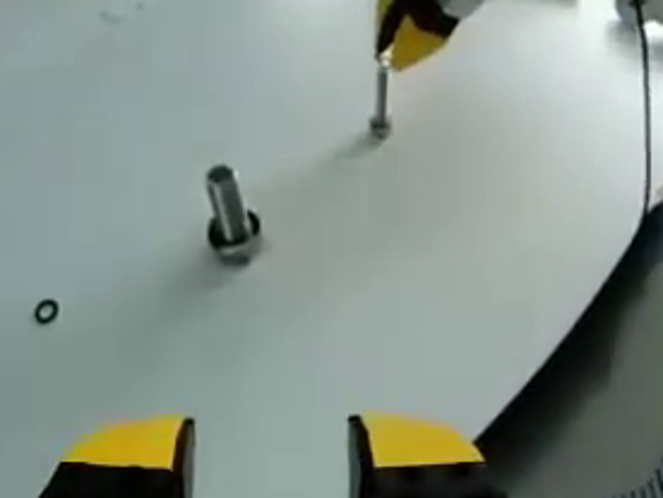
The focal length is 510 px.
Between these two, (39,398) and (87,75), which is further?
(87,75)

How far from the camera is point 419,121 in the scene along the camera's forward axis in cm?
40.4

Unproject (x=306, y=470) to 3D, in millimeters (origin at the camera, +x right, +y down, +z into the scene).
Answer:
(-10, 116, 250)

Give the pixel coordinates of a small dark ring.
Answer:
(42, 313)

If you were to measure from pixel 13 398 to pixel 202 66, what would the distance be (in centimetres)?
34.6

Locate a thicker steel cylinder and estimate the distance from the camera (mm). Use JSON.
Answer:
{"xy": [229, 212], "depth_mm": 295}

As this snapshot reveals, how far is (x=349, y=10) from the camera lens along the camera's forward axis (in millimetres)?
518

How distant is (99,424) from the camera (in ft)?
0.85

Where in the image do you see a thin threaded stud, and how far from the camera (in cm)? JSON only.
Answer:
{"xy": [380, 114], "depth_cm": 38.1}

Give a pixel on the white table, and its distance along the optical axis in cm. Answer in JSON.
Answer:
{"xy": [61, 61], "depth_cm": 48.6}

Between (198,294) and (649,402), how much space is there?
293 millimetres

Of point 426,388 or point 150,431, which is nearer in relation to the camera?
point 150,431

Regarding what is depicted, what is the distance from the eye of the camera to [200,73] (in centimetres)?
45.4

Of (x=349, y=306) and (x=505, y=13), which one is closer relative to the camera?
(x=349, y=306)

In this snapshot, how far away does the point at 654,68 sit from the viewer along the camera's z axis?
18.02 inches

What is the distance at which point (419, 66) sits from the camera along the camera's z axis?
1.478 feet

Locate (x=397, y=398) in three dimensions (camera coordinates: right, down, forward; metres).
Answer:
(0.038, 0.082, 0.273)

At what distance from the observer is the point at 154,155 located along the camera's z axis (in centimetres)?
38.8

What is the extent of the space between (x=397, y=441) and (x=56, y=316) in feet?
0.91

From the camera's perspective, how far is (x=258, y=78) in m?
0.44

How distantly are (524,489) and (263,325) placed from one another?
180 millimetres
